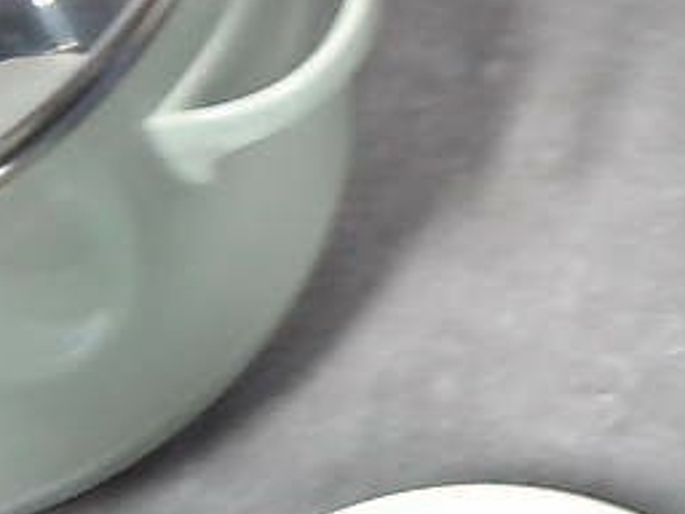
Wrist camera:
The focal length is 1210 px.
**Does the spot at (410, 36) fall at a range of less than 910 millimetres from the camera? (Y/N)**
Y

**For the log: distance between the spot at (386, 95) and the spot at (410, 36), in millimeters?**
27 millimetres

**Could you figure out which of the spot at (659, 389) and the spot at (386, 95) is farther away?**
I'd go with the spot at (386, 95).

